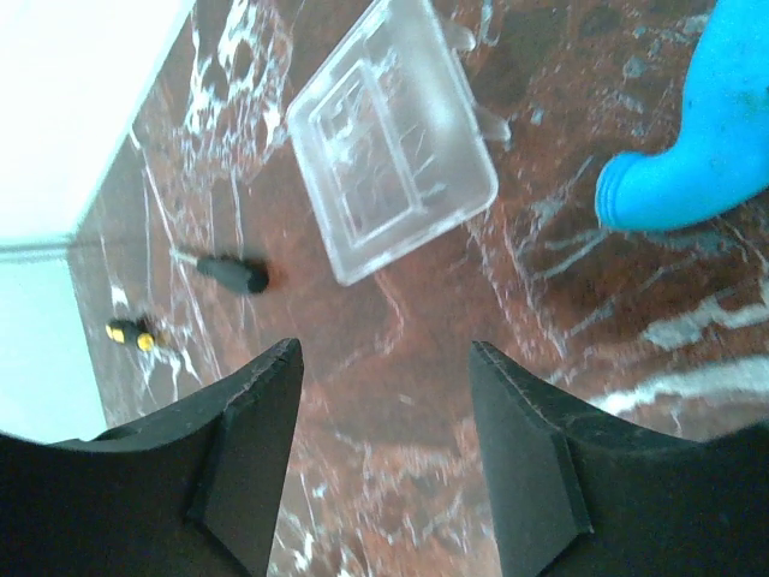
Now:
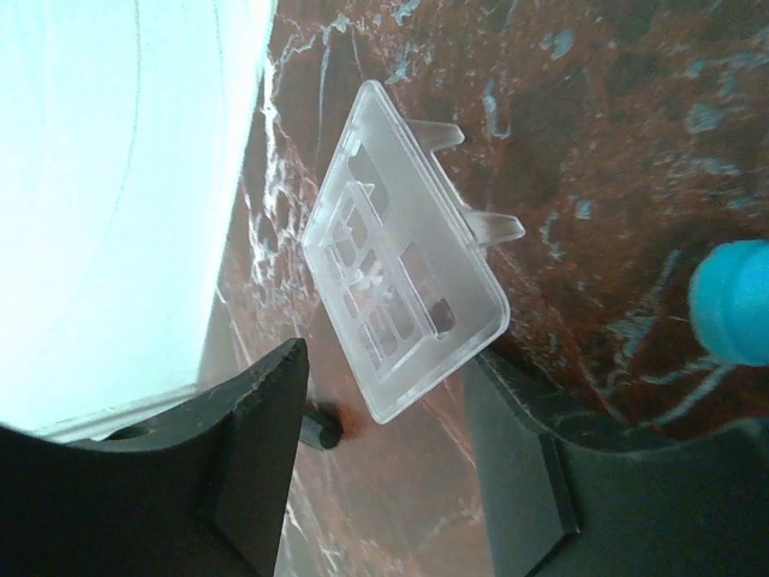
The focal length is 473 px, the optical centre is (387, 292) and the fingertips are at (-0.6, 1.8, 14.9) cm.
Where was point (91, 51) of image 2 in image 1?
out of view
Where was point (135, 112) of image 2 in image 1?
out of view
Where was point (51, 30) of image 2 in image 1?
out of view
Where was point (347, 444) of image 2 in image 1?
[271, 292]
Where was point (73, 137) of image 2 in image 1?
out of view
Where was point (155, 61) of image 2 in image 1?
out of view
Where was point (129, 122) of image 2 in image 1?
out of view
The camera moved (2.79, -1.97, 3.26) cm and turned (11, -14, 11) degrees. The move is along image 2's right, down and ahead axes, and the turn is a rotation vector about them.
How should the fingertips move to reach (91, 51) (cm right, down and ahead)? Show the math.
Match in image 1: out of view, so can't triangulate
Depth ≈ 24.8 cm
Right of the camera ≈ -15.7 cm
Down from the camera ≈ -12.8 cm
Offset = (right, down, depth) − fingertips = (-15.7, -12.8, 24.8) − (-0.6, 1.8, 14.9) = (-15.1, -14.6, 9.9) cm
If I closed now, would that point be between the fingertips? no
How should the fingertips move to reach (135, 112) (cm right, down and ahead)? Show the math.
Match in image 1: out of view, so can't triangulate
Depth ≈ 28.8 cm
Right of the camera ≈ -15.6 cm
Down from the camera ≈ -11.1 cm
Offset = (right, down, depth) − fingertips = (-15.6, -11.1, 28.8) − (-0.6, 1.8, 14.9) = (-15.0, -12.9, 13.9) cm
If I closed now, would that point be between the fingertips? no
